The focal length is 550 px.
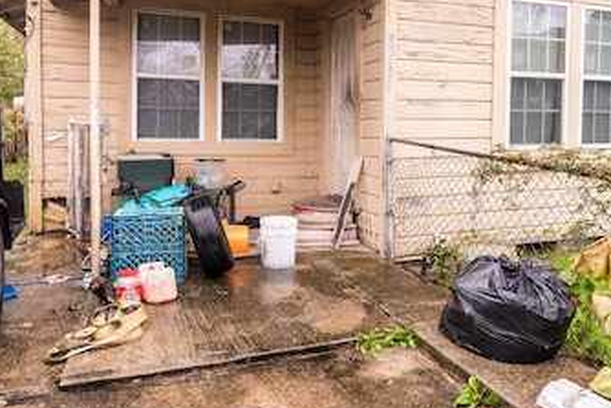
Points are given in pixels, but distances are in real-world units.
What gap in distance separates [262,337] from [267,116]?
3741 mm

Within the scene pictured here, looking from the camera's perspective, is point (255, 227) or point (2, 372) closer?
point (2, 372)

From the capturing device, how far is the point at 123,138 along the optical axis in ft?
20.3

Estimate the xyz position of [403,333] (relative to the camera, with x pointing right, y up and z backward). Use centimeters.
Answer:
(60, -77, -334)

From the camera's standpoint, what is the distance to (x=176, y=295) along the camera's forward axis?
408 cm

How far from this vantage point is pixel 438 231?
17.2ft

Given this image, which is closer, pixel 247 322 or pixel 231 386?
pixel 231 386

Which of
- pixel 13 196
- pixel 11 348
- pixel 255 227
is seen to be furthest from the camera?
pixel 255 227

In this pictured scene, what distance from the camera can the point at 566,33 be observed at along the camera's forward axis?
539cm

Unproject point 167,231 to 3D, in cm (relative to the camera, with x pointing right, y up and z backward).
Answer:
(-106, -20, -439)

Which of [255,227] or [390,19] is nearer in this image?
[390,19]

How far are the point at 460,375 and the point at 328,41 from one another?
4502 millimetres

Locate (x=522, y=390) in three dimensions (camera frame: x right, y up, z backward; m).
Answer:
(1.01, -0.85, -2.55)

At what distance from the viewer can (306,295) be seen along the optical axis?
4083 millimetres

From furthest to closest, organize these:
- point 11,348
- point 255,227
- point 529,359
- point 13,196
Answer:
1. point 255,227
2. point 13,196
3. point 11,348
4. point 529,359

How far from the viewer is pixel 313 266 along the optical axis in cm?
486

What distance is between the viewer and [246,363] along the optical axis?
3.09 m

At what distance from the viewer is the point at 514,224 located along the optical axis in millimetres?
5635

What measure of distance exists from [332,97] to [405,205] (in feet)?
6.17

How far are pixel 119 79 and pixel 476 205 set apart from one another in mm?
4046

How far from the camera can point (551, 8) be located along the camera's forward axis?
5342mm

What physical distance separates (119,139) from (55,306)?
8.52 feet

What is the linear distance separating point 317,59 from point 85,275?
358cm
